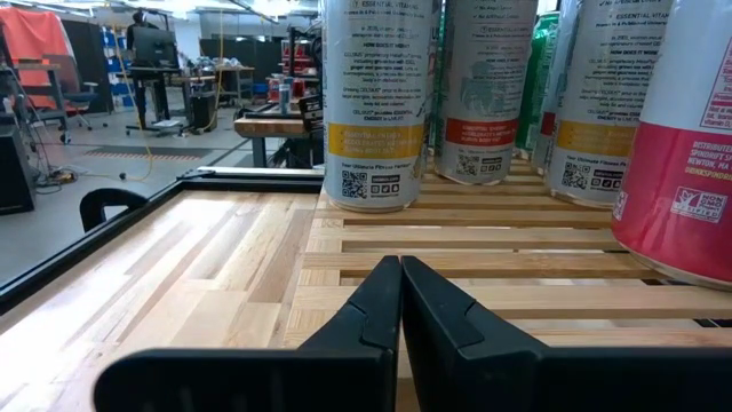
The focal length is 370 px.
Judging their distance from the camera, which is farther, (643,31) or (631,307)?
(643,31)

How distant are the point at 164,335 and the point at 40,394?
0.092 m

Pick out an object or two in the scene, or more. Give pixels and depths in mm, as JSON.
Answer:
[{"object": "white can", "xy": [379, 103], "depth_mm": 186}]

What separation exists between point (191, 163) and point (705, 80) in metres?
4.387

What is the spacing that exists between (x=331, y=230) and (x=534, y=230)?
0.357 ft

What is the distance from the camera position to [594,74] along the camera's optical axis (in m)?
0.206

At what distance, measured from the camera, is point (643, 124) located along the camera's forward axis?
0.520ft

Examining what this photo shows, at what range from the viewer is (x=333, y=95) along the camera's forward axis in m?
0.194

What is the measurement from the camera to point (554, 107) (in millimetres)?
265

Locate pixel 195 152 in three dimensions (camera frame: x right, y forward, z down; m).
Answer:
(-2.073, 4.412, -0.676)

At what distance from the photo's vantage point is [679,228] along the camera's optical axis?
5.74 inches

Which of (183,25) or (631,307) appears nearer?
(631,307)

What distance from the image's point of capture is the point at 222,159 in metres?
4.177

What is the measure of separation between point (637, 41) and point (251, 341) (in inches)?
14.44

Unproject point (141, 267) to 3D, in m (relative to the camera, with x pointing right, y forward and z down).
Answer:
(-0.291, 0.470, 0.074)

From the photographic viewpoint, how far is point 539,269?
0.157 m

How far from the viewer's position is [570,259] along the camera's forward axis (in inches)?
6.57

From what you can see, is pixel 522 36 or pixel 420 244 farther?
pixel 522 36
